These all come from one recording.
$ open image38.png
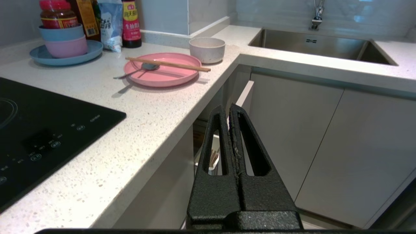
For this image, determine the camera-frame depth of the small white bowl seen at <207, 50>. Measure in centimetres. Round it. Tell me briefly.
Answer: It's 61 centimeters away.
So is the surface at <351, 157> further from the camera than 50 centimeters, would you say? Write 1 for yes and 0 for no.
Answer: 1
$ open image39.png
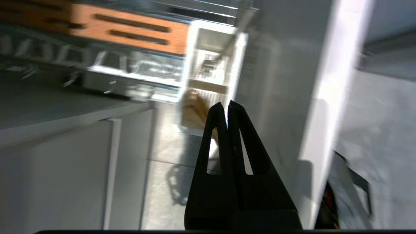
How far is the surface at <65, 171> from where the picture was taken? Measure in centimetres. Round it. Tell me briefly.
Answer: It's roughly 33 centimeters from the lens.
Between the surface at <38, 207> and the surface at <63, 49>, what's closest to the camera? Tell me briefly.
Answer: That would be the surface at <38, 207>.
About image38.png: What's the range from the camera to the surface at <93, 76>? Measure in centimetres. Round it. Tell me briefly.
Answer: Depth: 56 centimeters.
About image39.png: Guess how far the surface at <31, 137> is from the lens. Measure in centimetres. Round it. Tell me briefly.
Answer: Depth: 26 centimeters.
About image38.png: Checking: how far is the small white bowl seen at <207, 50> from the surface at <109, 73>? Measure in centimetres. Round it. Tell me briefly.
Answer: Approximately 28 centimeters.
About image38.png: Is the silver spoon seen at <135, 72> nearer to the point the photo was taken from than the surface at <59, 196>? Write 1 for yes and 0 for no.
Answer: 0
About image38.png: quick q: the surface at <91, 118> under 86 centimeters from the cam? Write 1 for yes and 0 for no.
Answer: 1
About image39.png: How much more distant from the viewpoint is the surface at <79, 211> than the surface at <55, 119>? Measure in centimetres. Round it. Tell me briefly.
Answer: The surface at <79, 211> sits 7 centimeters further back.
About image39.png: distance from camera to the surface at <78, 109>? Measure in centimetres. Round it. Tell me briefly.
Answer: Close to 38 centimeters.
